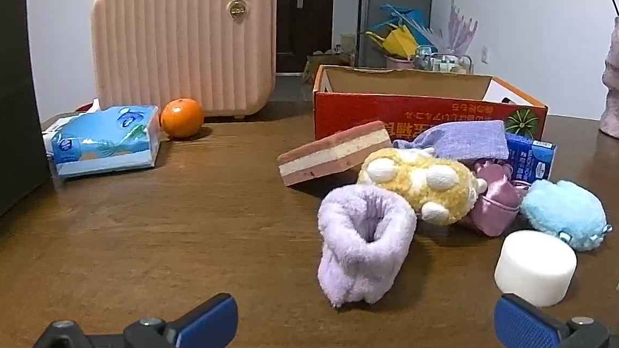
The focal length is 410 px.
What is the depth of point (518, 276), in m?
0.270
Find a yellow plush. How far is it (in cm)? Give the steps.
Pixel: (417, 176)
Endpoints: (374, 152), (470, 208)
Size in pixels = √((470 - 374)² + (208 - 152)²) = 111 px
Physical size ≈ 9.3 cm
Distance = focal length · physical size / size in pixels = 410 · 9.3 / 111 = 34.4 cm
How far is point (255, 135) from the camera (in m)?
0.554
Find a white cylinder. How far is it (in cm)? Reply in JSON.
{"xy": [534, 268], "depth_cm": 26.3}
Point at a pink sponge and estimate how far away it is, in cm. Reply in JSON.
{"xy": [337, 155], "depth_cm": 34.8}
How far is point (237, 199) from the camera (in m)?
0.390
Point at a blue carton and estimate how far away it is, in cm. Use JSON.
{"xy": [534, 157], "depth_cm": 43.0}
